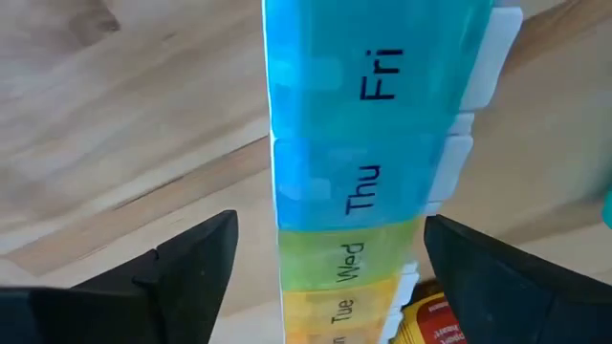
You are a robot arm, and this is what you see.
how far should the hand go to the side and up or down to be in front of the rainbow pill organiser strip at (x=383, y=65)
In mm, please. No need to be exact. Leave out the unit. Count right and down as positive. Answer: (6, -55)
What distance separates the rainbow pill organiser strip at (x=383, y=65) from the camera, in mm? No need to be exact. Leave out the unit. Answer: 64
